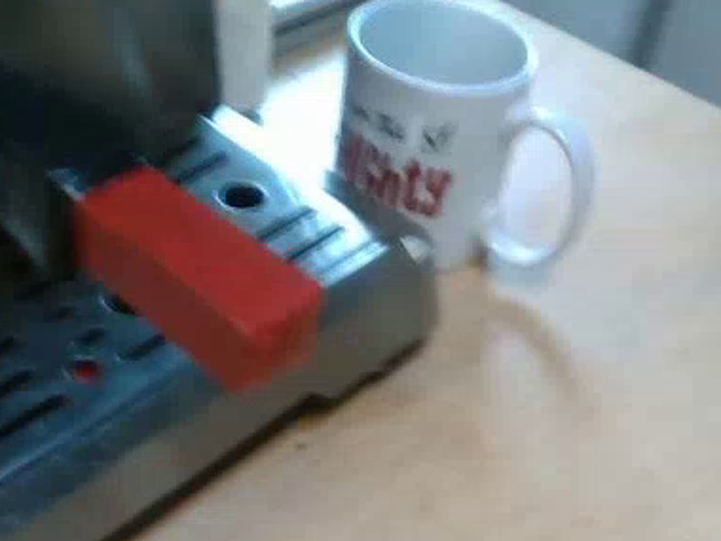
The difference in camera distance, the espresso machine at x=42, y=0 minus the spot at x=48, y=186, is 197 mm.
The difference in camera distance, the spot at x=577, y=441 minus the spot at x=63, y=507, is 120 mm.
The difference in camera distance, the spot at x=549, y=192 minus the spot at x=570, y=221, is 82 mm.
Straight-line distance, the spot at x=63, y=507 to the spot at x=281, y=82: 357 mm.
